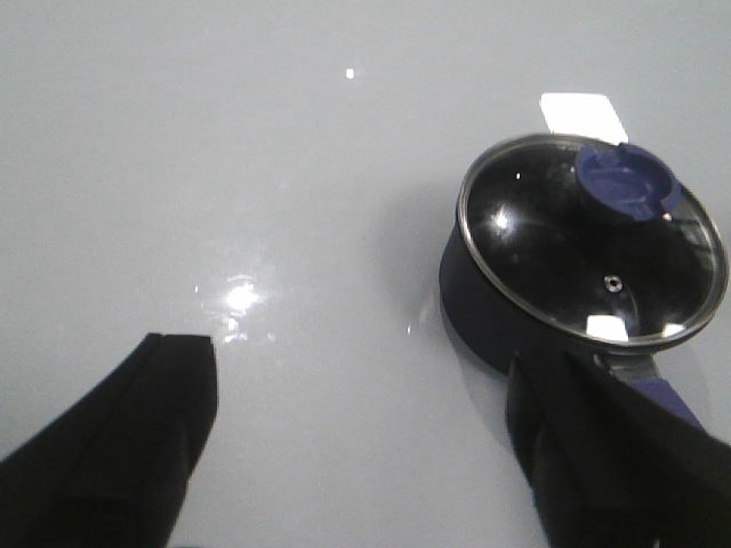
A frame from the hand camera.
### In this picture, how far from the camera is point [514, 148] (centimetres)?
About 40.0 cm.

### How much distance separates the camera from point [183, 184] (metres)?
About 0.460 m.

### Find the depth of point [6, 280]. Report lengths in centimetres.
About 39.2 cm.

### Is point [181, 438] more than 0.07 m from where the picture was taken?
Yes.

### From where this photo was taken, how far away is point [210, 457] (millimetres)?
About 342 mm.

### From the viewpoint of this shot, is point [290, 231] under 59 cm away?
Yes.

